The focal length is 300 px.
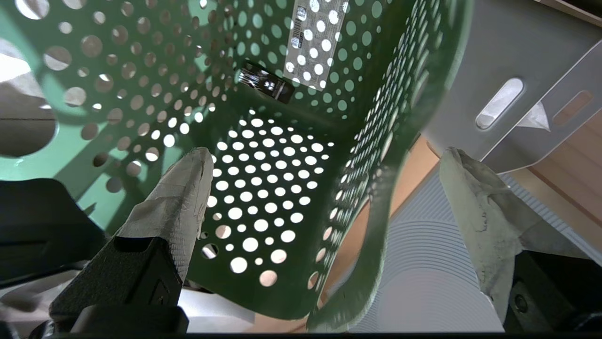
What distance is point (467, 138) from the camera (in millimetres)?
462

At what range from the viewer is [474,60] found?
0.425 meters

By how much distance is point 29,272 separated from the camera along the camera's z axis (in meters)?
0.275
